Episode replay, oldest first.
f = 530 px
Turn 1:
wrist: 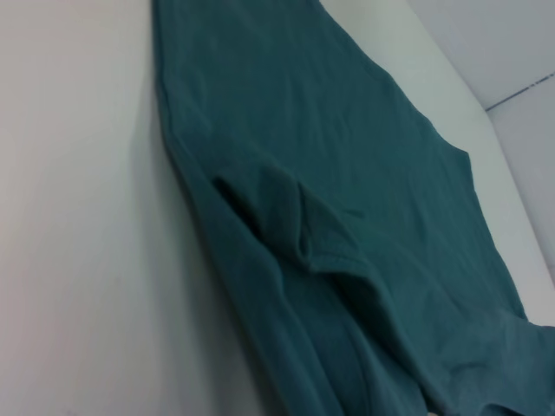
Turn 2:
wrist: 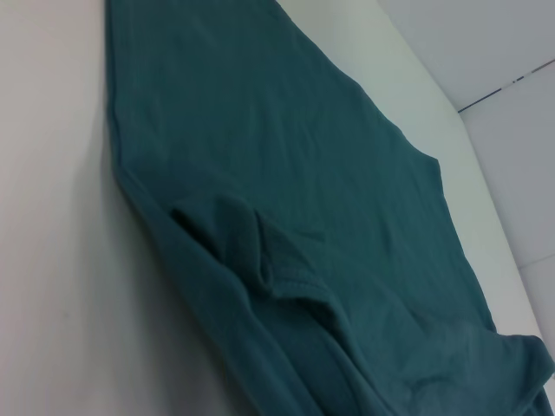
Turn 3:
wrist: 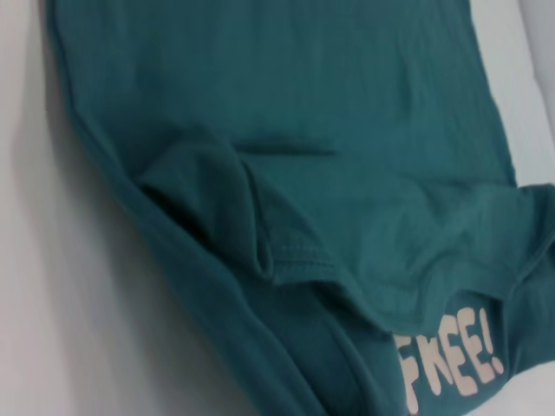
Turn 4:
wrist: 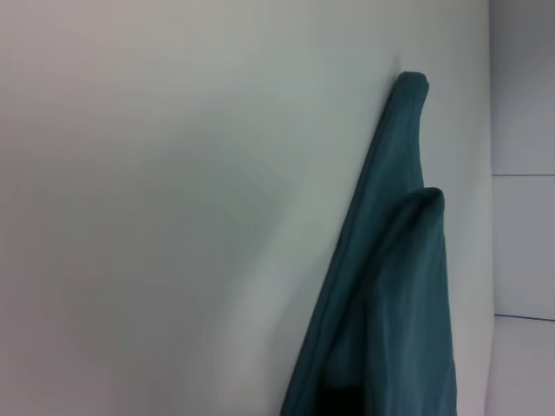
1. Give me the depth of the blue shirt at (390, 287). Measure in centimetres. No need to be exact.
The blue shirt at (390, 287) sits about 23cm away.
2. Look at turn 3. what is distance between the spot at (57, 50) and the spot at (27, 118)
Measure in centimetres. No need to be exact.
~3cm
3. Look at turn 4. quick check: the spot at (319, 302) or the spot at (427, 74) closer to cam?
The nearer one is the spot at (319, 302).
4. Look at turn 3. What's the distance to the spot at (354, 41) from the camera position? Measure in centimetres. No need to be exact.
Around 37cm.
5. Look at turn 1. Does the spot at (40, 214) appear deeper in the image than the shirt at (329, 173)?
No.
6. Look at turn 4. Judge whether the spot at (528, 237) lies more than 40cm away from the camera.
Yes.
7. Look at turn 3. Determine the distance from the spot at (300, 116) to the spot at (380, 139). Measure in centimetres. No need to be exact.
Estimated: 9cm.
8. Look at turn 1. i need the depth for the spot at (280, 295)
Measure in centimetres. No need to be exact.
Depth: 23cm.
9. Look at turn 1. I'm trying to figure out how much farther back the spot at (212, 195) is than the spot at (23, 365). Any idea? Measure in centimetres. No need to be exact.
9cm more distance.
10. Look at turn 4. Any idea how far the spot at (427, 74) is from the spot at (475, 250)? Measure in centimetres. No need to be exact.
My estimate is 44cm.
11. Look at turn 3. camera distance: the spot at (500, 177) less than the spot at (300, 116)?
No.
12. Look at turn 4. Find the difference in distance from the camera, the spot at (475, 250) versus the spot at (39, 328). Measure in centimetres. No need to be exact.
It's 68cm farther away.
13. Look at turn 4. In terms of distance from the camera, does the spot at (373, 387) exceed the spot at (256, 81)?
Yes.
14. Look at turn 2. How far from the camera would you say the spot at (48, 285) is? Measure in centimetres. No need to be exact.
Maybe 18cm.
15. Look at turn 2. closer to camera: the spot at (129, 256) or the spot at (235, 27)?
It looks like the spot at (129, 256) is nearer.
